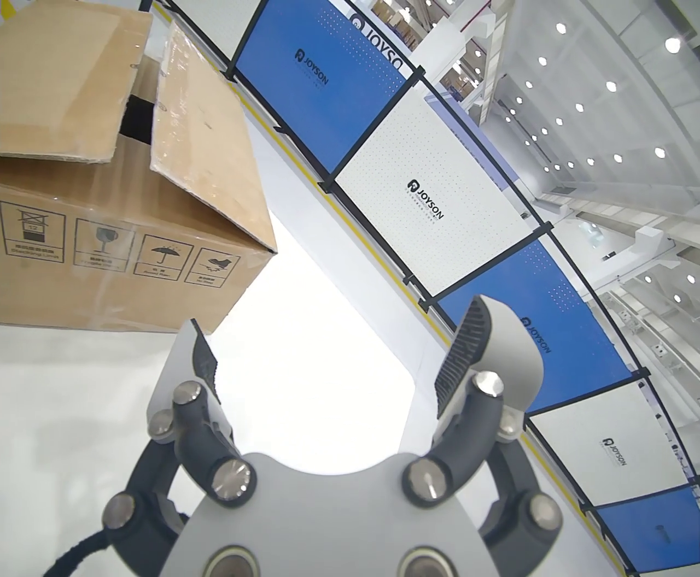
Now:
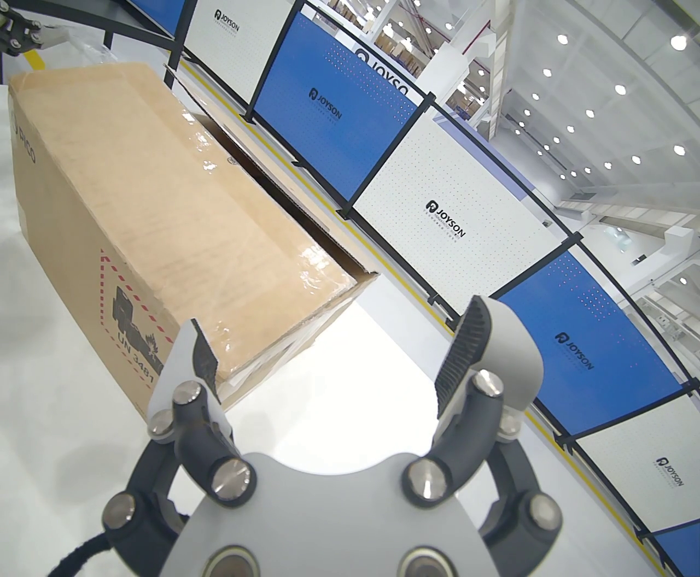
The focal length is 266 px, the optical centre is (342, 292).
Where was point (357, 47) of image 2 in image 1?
[352, 12]
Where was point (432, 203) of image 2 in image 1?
[413, 182]
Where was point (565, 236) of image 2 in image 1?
[537, 225]
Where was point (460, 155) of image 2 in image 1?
[445, 135]
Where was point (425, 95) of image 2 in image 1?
[415, 68]
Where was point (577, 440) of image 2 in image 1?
[531, 418]
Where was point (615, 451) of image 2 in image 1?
[565, 429]
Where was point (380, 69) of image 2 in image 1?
[375, 38]
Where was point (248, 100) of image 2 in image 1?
[230, 56]
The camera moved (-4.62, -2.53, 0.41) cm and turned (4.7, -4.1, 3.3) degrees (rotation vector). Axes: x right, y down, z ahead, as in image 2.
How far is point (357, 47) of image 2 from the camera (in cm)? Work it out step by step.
Same point in image 1: (352, 12)
Lens distortion: too large to triangulate
Estimated depth: about 205.4 cm
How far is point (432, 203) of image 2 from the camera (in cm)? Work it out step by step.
Same point in image 1: (413, 182)
Lens distortion: small
Without the rotation = (413, 182) rotated by (-4.7, 4.1, -3.3) degrees = (425, 200)
Shift in x = 425 - 432 = -7 px, too small to triangulate
Estimated depth: about 225.2 cm
